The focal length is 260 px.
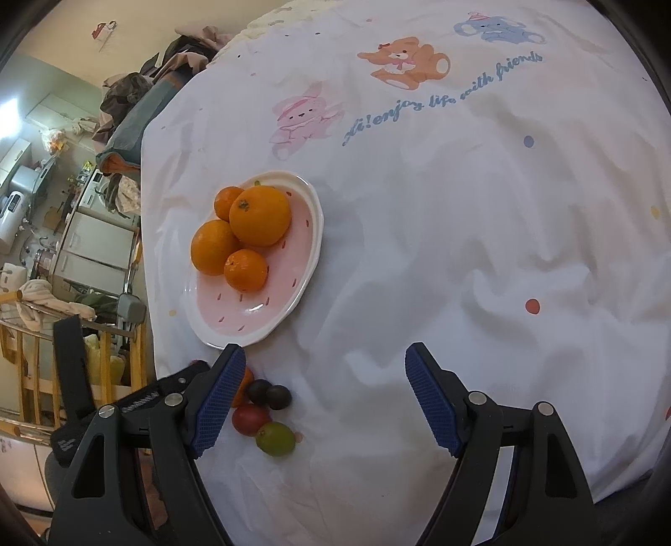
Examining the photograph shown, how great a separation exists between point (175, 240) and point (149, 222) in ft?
0.41

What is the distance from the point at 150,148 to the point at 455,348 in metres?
0.62

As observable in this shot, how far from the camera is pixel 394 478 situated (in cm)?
12.2

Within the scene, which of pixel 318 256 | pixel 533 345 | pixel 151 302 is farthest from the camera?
pixel 151 302

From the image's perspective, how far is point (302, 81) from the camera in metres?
0.32

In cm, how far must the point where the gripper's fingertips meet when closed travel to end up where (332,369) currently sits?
6.4

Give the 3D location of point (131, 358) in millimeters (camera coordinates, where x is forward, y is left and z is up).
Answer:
(1167, 1153, -469)

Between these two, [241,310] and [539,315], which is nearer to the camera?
[539,315]

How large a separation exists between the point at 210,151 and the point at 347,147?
29.6cm

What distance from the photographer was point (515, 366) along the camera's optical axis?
11.2 cm

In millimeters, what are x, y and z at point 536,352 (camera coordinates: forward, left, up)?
(106, -120, -42)

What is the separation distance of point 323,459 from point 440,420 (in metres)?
0.13

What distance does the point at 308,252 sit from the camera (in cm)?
23.2

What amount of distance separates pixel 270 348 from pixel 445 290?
6.04 inches

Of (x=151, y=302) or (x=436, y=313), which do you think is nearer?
(x=436, y=313)

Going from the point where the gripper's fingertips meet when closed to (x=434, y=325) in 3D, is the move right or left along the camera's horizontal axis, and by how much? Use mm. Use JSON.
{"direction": "right", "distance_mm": 69}

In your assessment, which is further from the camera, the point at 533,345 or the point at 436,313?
the point at 436,313

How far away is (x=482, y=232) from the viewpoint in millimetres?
150

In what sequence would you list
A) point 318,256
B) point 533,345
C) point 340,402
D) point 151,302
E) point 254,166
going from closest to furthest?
point 533,345
point 340,402
point 318,256
point 254,166
point 151,302

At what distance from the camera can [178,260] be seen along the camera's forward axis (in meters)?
0.33

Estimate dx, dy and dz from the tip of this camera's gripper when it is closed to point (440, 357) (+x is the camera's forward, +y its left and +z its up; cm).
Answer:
(1.6, -7.1, -1.2)

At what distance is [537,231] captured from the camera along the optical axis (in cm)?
12.7

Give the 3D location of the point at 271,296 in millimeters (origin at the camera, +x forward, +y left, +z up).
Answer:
(246, 52, -16)

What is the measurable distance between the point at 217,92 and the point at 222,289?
0.52m

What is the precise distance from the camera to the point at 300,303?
0.22 meters

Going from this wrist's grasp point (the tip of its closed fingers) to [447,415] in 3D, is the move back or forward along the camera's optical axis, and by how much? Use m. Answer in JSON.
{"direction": "back", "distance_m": 0.062}

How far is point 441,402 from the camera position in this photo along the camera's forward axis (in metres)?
0.07
